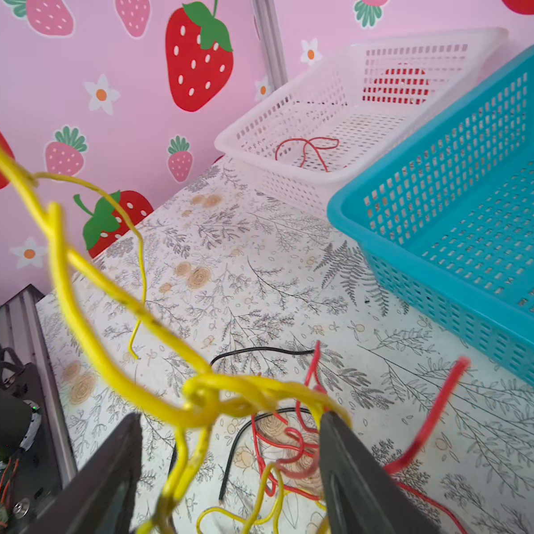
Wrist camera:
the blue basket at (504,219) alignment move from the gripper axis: 0.301 metres right, 0.022 metres down.
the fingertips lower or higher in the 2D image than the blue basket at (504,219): Lower.
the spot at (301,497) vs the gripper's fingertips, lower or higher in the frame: Lower.
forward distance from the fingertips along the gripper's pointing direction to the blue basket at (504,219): 0.245 metres.
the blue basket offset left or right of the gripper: 0.301 metres right.
